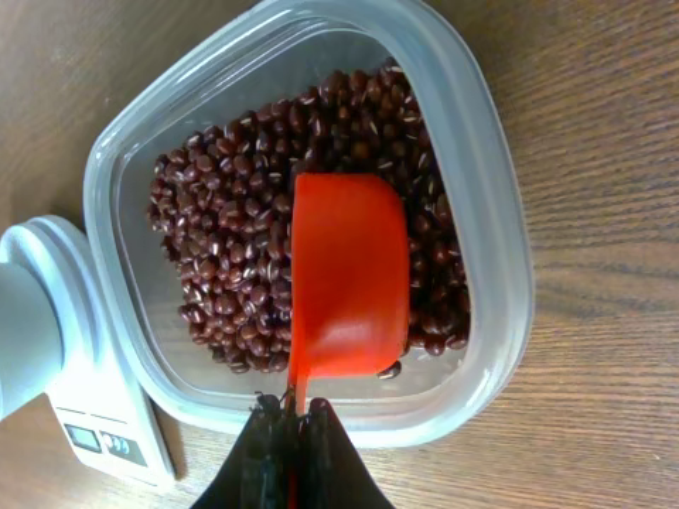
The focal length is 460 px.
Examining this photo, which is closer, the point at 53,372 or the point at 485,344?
the point at 485,344

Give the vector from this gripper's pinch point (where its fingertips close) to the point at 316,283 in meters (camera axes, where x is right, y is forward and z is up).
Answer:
(0.003, 0.012, 0.028)

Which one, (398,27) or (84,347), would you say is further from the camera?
(84,347)

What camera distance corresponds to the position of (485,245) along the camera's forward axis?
0.09 metres

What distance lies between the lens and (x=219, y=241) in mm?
165

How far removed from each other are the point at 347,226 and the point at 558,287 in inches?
3.37

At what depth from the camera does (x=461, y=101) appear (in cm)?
9.0

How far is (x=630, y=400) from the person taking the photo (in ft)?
0.50

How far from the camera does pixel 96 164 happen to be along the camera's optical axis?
0.17 meters

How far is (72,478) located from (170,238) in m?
0.44

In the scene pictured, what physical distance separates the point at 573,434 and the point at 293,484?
0.425 feet

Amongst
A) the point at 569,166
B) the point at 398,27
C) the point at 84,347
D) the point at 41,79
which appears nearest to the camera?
the point at 398,27

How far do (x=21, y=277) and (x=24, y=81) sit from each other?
0.553 feet

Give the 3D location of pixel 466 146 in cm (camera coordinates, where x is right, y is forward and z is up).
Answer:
(2.4, 9.1, 2.1)

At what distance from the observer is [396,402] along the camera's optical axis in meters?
0.12

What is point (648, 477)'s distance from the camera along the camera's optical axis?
0.507 feet

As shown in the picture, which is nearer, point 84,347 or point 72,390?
point 84,347

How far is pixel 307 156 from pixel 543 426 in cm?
12.7

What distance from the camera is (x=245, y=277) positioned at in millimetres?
162

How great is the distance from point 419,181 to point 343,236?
0.120 ft

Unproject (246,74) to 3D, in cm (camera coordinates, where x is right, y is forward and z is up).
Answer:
(-2.7, 13.0, 5.2)

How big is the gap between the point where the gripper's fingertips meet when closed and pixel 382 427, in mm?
30

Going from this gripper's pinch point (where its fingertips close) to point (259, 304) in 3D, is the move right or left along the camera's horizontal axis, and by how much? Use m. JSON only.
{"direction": "left", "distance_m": 0.021}

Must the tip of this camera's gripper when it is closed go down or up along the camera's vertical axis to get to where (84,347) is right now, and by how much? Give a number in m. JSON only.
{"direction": "down", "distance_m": 0.029}

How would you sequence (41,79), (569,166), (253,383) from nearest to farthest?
1. (569,166)
2. (253,383)
3. (41,79)

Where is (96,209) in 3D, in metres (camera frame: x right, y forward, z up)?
(-0.098, 0.177, 0.018)

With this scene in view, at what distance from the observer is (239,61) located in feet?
0.40
